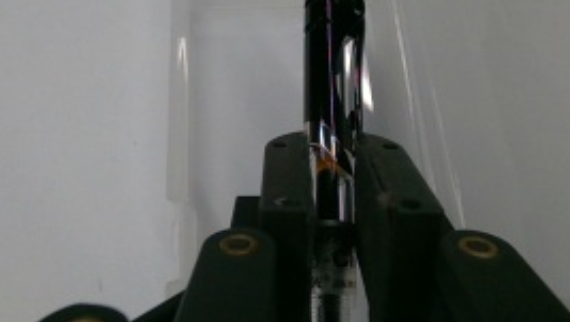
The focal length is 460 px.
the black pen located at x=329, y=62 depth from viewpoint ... 99 millimeters
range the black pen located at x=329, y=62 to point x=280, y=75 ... 61 millimeters
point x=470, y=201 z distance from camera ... 149 millimeters
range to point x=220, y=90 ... 156 millimeters
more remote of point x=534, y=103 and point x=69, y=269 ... point x=534, y=103
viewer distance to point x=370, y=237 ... 83 millimeters
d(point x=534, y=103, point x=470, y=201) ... 44 millimeters
